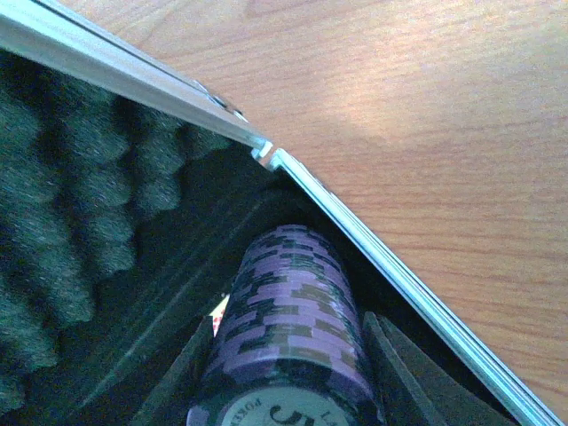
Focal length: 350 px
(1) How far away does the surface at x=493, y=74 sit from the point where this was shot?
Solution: roughly 5.0 inches
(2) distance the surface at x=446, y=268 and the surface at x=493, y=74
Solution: roughly 2.9 inches
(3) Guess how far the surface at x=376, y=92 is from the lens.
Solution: roughly 5.9 inches
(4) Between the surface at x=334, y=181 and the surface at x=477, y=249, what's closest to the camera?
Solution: the surface at x=477, y=249
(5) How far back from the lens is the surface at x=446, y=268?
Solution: roughly 4.9 inches
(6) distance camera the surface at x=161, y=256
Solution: roughly 5.3 inches
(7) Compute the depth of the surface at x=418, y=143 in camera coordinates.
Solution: roughly 5.4 inches
